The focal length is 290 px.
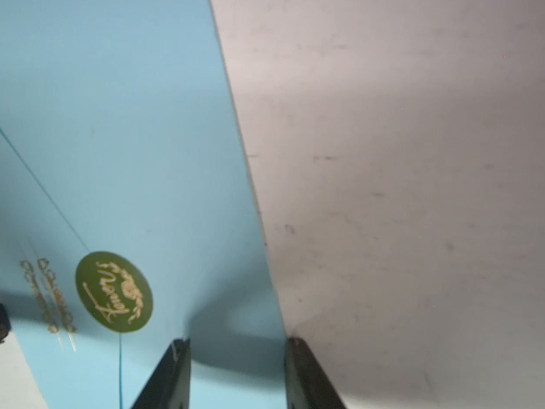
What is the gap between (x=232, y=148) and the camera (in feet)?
0.261

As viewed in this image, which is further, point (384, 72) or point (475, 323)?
point (475, 323)

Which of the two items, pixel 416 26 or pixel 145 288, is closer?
pixel 416 26

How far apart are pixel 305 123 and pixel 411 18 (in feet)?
0.100

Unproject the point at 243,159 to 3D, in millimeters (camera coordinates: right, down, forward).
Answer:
(-9, -12, 81)

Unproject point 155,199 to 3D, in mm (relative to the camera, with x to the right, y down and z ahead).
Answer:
(-36, -2, 86)

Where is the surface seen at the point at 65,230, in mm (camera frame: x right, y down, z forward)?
(-71, 8, 92)

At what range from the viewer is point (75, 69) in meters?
0.074

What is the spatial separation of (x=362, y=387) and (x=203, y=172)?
0.082 m

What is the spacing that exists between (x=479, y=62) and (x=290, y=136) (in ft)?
0.141

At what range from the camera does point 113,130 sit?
79 mm

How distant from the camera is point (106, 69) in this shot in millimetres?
74

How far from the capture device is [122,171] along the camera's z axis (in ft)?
0.274

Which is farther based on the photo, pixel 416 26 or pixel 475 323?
pixel 475 323

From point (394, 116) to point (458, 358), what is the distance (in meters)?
0.069

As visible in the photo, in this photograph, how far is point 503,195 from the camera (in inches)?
3.14

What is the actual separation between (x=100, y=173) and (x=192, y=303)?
0.049 metres

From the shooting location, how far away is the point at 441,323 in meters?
0.093

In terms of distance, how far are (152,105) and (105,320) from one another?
7.7 cm

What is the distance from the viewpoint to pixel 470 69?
71 millimetres

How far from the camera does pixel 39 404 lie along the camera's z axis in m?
0.122
